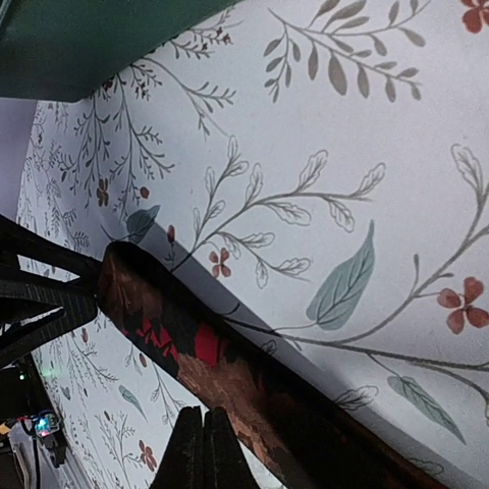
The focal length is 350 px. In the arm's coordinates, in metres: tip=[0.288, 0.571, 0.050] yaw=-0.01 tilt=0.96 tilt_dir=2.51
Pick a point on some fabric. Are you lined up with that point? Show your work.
Fabric: pixel (314, 158)
Spot straight below the gripper: (245, 404)
Gap right in the picture ≈ 0.020 m
Gap up in the picture ≈ 0.077 m
Picture right, in the arm's axes = (cos(yaw), sin(yaw)) = (cos(-0.01), sin(-0.01)) = (1.000, -0.010)
Picture up, in the arm's axes = (-sin(yaw), cos(yaw)) = (0.010, 1.000)
Move = gap right · picture right + gap up · picture up = 0.020 · (1.000, -0.010) + 0.077 · (0.010, 1.000) = (0.021, 0.077) m
New position = tip + move = (0.288, 0.571) + (0.021, 0.077) = (0.309, 0.648) m
Distance to move = √(0.021² + 0.077²) = 0.080 m
Lined up (within 0.02 m)? 0.080 ≥ 0.02, so no
